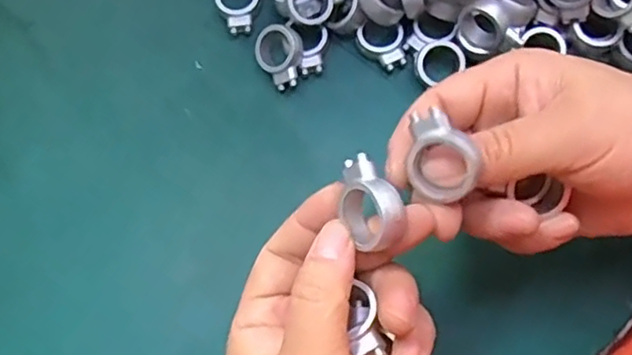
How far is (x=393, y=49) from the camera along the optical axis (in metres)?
0.332

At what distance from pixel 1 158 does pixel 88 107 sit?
5.2 centimetres

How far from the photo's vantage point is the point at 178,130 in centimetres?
32.8

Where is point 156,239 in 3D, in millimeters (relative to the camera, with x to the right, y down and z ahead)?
(-83, 32, 314)

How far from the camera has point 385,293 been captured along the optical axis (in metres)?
0.211

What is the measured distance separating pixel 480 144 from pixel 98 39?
0.231m

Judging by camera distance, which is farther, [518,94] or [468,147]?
[518,94]

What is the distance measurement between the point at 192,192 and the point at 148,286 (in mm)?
53

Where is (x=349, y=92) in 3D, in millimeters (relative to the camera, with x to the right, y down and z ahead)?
(19, -47, 338)

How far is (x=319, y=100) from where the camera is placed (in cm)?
33.3

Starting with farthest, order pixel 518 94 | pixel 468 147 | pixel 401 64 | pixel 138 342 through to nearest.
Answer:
pixel 401 64 → pixel 138 342 → pixel 518 94 → pixel 468 147

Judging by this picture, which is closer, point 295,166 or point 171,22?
point 295,166

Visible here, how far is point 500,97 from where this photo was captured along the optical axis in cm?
23.6

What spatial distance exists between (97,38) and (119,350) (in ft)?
0.568

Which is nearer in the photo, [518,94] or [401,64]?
[518,94]

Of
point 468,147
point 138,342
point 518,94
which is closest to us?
point 468,147

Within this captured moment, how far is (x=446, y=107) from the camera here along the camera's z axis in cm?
23.8

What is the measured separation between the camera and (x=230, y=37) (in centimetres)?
34.7

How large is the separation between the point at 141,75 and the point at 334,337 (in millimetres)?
204

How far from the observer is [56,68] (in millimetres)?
340

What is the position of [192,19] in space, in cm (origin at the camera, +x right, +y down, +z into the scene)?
(-7.2, -9.2, 35.3)

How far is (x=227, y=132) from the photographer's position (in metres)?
0.326

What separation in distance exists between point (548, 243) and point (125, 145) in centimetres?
21.8
